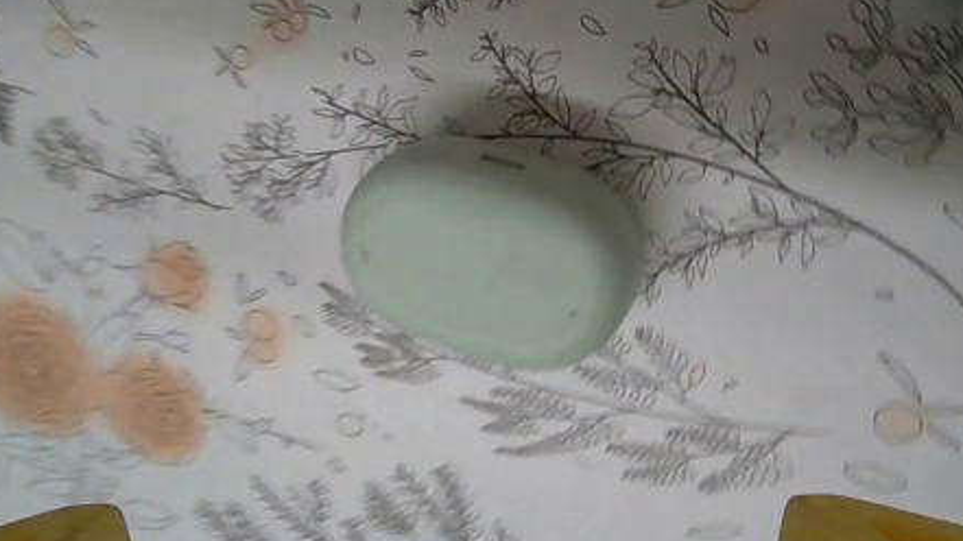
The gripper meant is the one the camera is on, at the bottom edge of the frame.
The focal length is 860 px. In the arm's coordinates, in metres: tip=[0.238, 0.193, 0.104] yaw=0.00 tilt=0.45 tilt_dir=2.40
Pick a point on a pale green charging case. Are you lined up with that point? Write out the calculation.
Pale green charging case: at (494, 249)
Where the gripper would land: (576, 354)
Offset right in the image ≈ -0.015 m
Offset up in the image ≈ 0.020 m
Image right, in the arm's axes = (cos(yaw), sin(yaw)) = (cos(0.00), sin(0.00)) = (1.000, 0.000)
Image up, in the arm's axes = (-sin(yaw), cos(yaw)) = (0.000, 1.000)
Move = offset right × image right + offset up × image up = -0.015 × (1.000, 0.000) + 0.020 × (0.000, 1.000) = (-0.015, 0.020) m
New position = tip + move = (0.238, 0.193) + (-0.015, 0.020) = (0.223, 0.213) m
Length of the move = √((-0.015)² + 0.020²) = 0.025 m
Lined up (within 0.02 m)? 0.025 ≥ 0.02, so no
